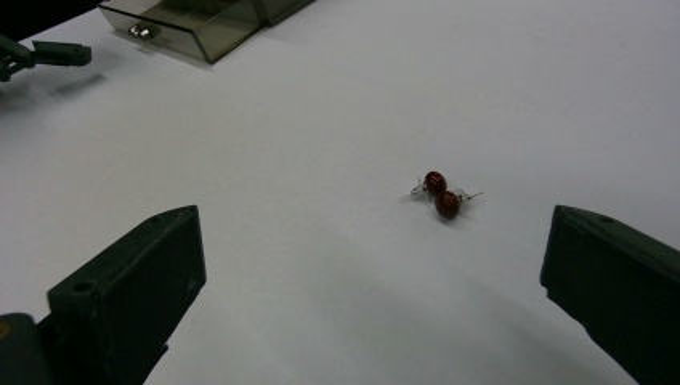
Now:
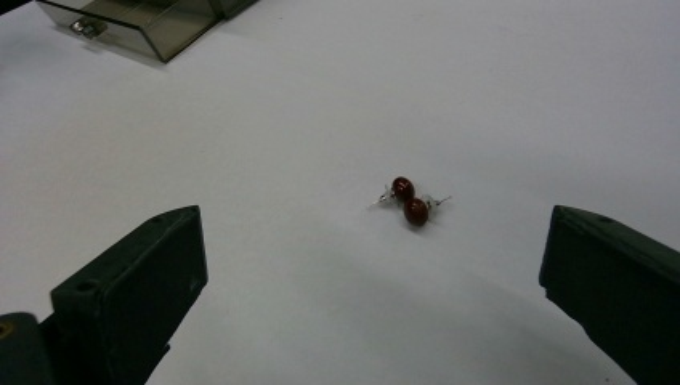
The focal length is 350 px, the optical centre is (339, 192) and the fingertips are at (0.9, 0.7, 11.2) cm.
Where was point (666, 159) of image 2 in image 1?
out of view
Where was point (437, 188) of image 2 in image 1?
[469, 183]
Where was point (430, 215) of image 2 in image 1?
[461, 208]
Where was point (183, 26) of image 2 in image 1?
[229, 31]
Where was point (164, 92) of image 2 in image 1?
[207, 91]
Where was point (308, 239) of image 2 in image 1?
[340, 226]
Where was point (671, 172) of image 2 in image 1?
out of view
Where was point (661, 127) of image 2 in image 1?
out of view
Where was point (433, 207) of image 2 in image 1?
[465, 201]
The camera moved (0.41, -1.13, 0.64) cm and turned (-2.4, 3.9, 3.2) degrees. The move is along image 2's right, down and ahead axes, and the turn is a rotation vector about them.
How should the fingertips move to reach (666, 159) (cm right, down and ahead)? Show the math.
Match in image 1: out of view, so can't triangulate
Estimated depth ≈ 13.9 cm
Right of the camera = (x − centre x) × depth / focal length = (666 − 339) × 13.9 / 350 = 13.0 cm
Down from the camera = (y − centre y) × depth / focal length = (159 − 192) × 13.9 / 350 = -1.3 cm
From the fingertips = (right, down, depth) − fingertips = (13.0, -1.3, 13.9) − (0.9, 0.7, 11.2) = (12.1, -2.0, 2.7) cm
Between the fingers? no
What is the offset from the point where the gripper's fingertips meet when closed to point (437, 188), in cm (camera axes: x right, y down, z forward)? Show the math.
Match in image 1: (469, 183)
Lens distortion: small
With the camera's turn undone = (469, 183) rotated by (2.4, -3.9, -3.2) degrees = (442, 162)
Parallax in y = 162 − 188 = -26 px
Pixels from centre = 162 − 192 = -30 px
Depth = (focal length × move down − pixels from centre × move ahead) / parallax = (350 × (-1.13) − (-30) × 0.64) / (-26) = (-395.5 − (-19.2)) / (-26) = -376.3 / (-26) = 14.5 cm
Right of the camera = (x − centre x) × depth / focal length = (437 − 339) × 14.5 / 350 = 4.1 cm
Down from the camera = (y − centre y) × depth / focal length = (188 − 192) × 14.5 / 350 = -0.2 cm
From the fingertips = (right, down, depth) − fingertips = (4.1, -0.2, 14.5) − (0.9, 0.7, 11.2) = (3.2, -0.9, 3.3) cm
Between the fingers? no
